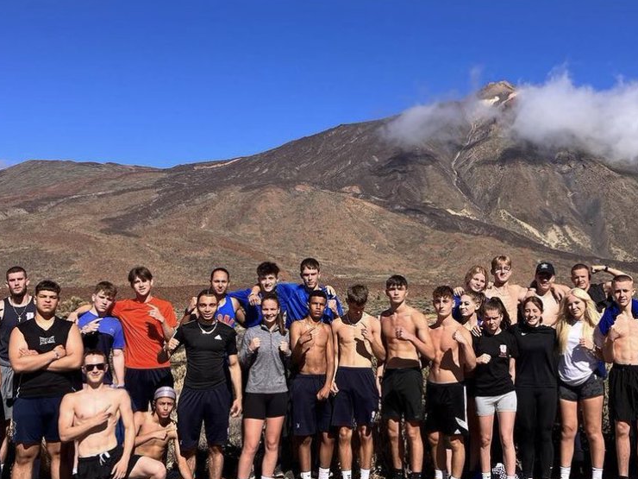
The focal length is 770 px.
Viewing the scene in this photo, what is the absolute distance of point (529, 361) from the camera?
6319 millimetres

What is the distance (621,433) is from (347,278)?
44.9 m

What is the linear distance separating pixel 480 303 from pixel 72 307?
23966 mm

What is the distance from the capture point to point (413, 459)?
622 cm

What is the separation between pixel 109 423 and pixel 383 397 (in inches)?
87.9

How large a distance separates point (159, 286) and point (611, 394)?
40.9m

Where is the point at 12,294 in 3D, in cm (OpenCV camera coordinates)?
(-266, 48, 669)

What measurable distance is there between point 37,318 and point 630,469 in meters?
5.14

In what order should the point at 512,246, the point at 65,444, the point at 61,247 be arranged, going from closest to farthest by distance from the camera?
the point at 65,444, the point at 61,247, the point at 512,246

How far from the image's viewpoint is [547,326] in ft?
21.1

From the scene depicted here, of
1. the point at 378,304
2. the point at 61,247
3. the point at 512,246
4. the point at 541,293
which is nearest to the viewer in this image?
the point at 541,293

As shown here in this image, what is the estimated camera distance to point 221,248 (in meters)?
57.1

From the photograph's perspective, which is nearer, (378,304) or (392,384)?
(392,384)

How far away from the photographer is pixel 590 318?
648cm

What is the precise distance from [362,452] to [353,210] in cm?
6515

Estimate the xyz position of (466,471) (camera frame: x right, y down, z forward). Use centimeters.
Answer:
(130, 204, 670)

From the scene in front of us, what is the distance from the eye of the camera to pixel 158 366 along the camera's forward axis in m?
6.56

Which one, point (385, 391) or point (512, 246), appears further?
point (512, 246)

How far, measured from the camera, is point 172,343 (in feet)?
21.2

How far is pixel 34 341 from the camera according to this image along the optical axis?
5.77 meters

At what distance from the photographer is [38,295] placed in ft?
19.2

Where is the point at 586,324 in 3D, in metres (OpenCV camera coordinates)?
(2.28, 0.72, 6.49)
